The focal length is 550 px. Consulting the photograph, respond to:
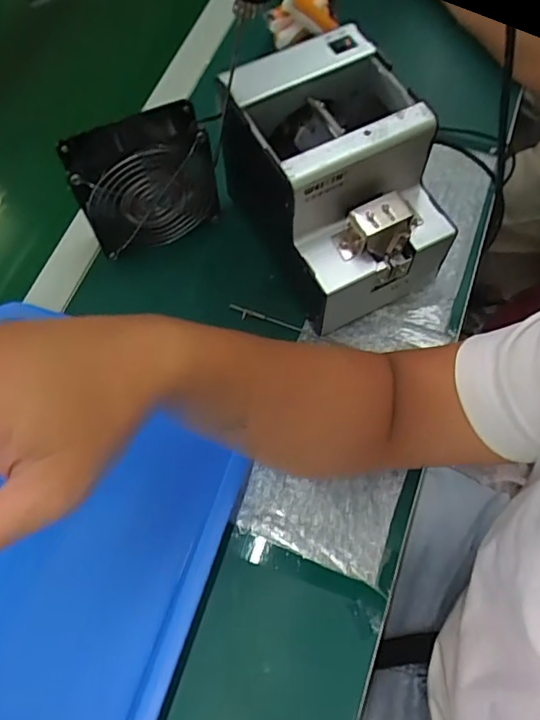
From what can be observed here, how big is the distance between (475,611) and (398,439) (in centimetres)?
14.7

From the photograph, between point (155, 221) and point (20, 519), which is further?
point (155, 221)

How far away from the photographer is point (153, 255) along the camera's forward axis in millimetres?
536

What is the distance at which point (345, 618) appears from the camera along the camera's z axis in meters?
0.403

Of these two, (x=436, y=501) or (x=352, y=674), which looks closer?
(x=352, y=674)

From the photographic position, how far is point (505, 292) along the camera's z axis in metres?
1.100

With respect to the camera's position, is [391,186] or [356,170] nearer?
[356,170]

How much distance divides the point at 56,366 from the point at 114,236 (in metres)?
0.330

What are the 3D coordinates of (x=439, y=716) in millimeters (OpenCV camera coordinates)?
(129, 272, 420)

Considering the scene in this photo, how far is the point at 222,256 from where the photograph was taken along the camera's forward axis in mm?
538

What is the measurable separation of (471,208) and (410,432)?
0.931ft

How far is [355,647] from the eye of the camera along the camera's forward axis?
0.394 metres

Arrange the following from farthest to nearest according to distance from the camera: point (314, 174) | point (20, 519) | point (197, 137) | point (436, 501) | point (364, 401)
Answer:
point (436, 501)
point (197, 137)
point (314, 174)
point (364, 401)
point (20, 519)

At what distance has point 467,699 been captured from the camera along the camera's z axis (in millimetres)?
354

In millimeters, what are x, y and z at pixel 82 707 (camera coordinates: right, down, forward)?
(-132, 244, 387)

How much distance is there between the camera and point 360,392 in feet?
1.136

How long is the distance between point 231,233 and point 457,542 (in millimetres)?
380

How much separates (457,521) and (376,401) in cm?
27.3

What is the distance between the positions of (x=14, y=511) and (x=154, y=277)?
0.382 m

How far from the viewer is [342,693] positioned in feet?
1.267

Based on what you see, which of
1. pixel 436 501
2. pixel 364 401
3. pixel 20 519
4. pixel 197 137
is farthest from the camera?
pixel 436 501

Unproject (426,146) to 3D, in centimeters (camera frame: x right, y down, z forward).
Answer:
(11.9, -16.1, 41.7)

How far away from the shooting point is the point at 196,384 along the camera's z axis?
0.247 m
